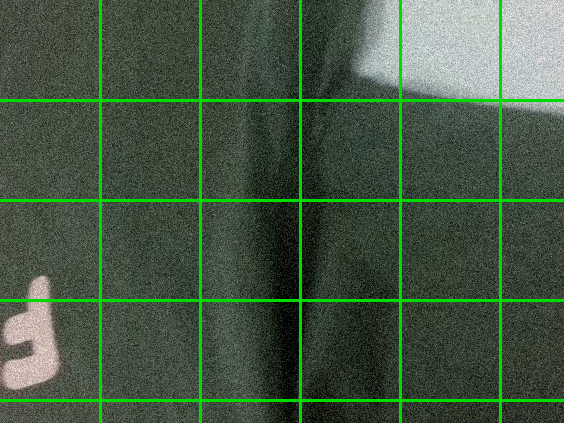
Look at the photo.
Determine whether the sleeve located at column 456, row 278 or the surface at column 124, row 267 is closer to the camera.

sleeve located at column 456, row 278

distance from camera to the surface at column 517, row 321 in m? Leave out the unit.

0.192

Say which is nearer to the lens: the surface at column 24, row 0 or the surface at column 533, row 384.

surface at column 533, row 384

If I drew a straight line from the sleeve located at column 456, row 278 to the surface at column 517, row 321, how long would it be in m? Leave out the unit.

0.021

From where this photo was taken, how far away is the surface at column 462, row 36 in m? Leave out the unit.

0.218

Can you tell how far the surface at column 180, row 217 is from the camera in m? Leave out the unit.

0.261

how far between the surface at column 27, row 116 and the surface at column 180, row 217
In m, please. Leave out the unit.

0.113

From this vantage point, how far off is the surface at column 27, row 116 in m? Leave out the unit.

0.321

